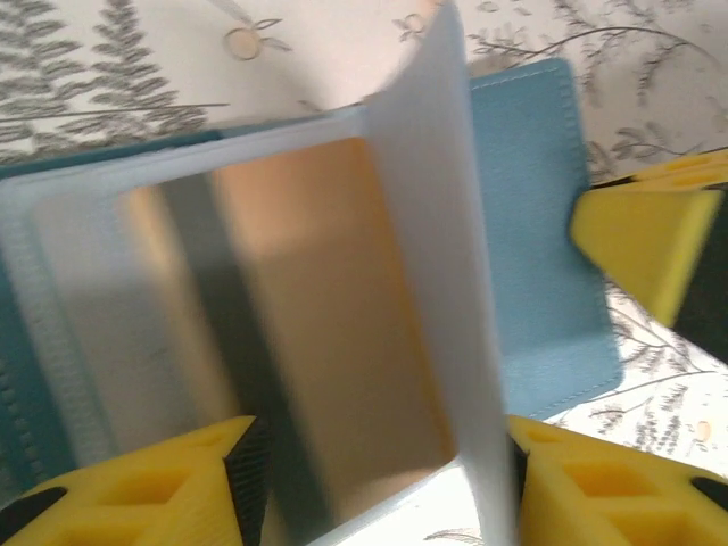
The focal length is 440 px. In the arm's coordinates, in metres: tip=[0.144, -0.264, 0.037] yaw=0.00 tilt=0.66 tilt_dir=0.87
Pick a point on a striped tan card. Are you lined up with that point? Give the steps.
Striped tan card: pixel (307, 330)
Going straight down, the gripper lands at: (332, 408)
Error right in the image: about -0.007 m
Error up in the image: about 0.021 m
Image right, in the arm's axes = (cos(yaw), sin(yaw)) = (cos(0.00), sin(0.00)) = (1.000, 0.000)
Image up, in the arm's axes = (-sin(yaw), cos(yaw)) = (0.000, 1.000)
Move = error right * image right + error up * image up = -0.007 * (1.000, 0.000) + 0.021 * (0.000, 1.000) = (-0.007, 0.021) m
Goal = tip + move = (0.144, -0.264) + (-0.007, 0.021) = (0.137, -0.243) m
Length of the move = sqrt((-0.007)^2 + 0.021^2) = 0.022 m
Lined up (within 0.02 m)? 0.022 >= 0.02, so no
